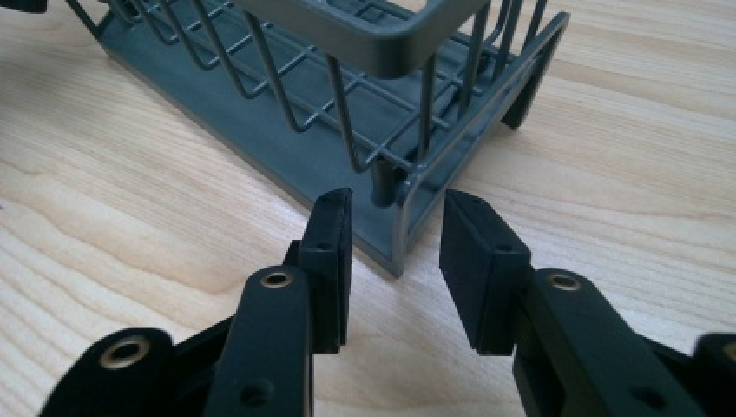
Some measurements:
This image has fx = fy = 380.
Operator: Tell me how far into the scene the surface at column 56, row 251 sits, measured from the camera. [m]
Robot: Depth: 0.166 metres.
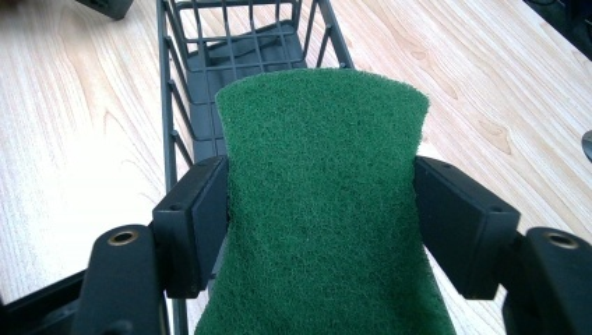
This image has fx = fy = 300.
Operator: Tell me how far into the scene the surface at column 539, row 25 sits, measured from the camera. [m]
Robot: Depth: 0.341 metres.
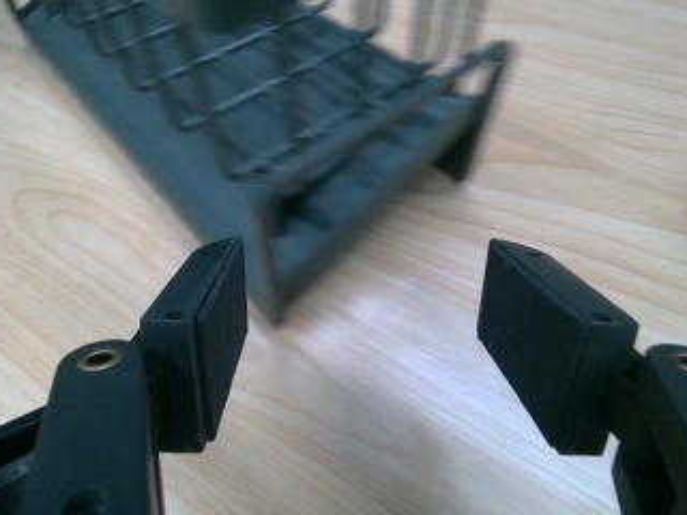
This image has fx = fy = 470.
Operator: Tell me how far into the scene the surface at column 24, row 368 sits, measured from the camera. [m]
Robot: Depth: 0.140 metres.
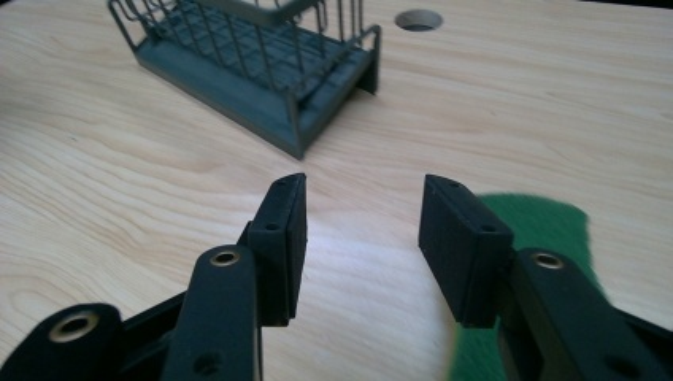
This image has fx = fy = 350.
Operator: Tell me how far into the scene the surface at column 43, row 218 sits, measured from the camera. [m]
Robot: Depth: 0.229 metres.
